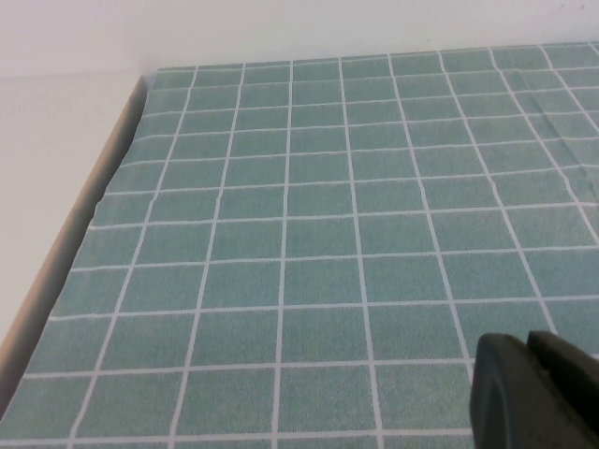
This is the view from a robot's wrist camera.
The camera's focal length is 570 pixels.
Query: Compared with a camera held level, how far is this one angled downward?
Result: approx. 40°
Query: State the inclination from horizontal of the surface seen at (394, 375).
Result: approx. 3°
